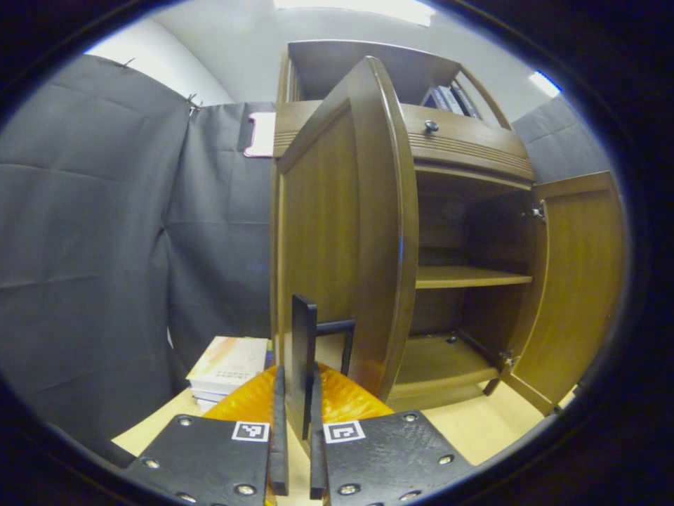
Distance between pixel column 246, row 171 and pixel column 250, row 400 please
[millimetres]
1099mm
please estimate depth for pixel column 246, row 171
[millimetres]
957mm
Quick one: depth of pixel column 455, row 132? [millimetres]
373mm
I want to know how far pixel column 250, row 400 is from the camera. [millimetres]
78mm
